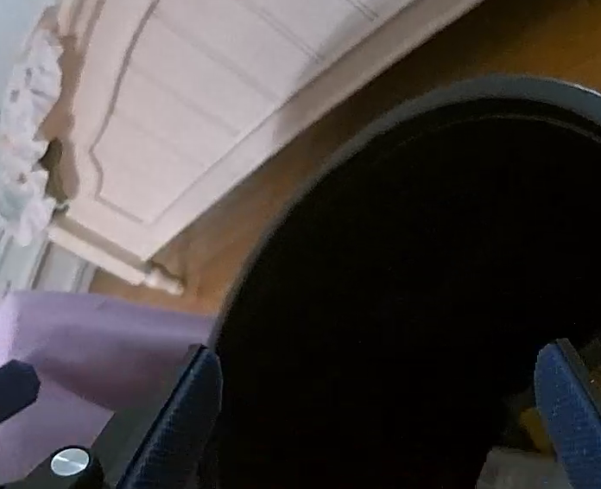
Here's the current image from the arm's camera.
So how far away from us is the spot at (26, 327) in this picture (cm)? 28.1
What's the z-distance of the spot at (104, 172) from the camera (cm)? 122.6
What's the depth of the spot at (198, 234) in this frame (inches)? 67.3
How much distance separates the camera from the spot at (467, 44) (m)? 1.025
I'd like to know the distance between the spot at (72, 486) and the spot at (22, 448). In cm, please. 17.5
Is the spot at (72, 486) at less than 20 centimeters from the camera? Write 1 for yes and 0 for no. 1
